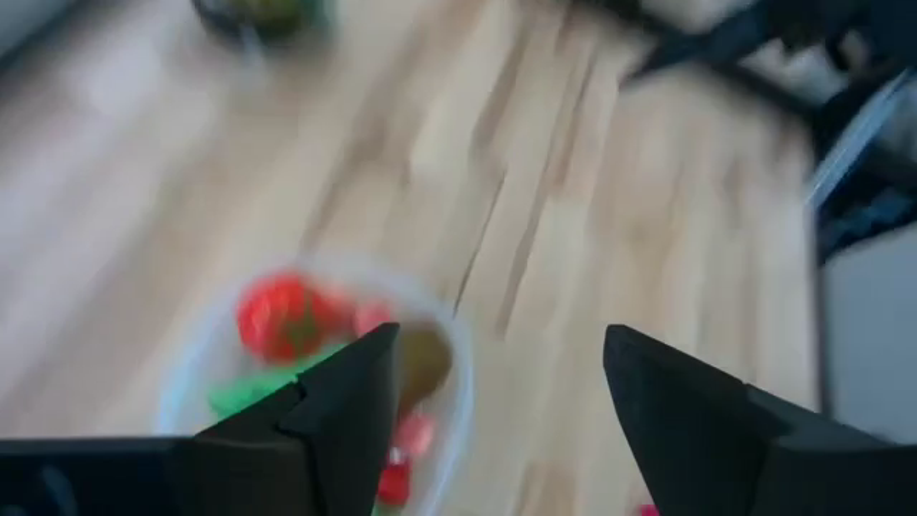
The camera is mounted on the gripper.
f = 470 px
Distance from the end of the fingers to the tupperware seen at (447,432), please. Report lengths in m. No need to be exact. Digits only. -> 0.25
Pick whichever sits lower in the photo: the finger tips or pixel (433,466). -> pixel (433,466)
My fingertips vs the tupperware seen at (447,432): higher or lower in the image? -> higher
